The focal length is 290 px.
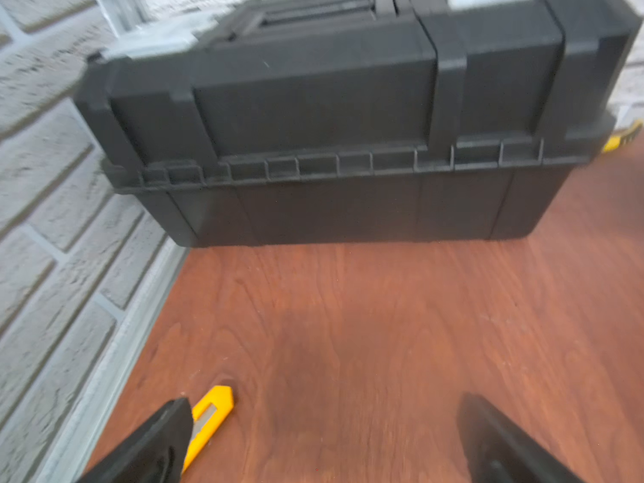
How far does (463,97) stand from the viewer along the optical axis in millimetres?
190

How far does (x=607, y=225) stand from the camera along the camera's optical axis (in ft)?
0.945

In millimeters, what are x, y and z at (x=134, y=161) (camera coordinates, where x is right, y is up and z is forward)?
(-165, 66, 257)

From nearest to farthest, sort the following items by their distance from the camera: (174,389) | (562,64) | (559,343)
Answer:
(562,64) < (559,343) < (174,389)

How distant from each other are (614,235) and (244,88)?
0.366 meters

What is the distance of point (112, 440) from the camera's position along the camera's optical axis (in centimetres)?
23.7

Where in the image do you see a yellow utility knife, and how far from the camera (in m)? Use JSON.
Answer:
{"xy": [207, 419], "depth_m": 0.225}

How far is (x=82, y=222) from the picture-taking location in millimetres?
296

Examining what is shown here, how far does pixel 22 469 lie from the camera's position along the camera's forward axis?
0.787 feet

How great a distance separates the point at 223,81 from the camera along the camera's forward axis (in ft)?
0.675

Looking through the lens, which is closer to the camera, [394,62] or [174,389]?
[394,62]

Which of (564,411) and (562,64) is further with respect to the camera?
(564,411)

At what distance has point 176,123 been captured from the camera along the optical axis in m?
0.232

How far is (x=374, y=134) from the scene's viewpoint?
0.706 feet

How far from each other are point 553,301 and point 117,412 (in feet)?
1.288

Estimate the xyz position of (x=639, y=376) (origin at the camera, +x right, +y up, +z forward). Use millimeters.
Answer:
(232, -92, 204)

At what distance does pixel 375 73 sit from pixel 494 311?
0.689 ft

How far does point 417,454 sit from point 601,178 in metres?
0.357
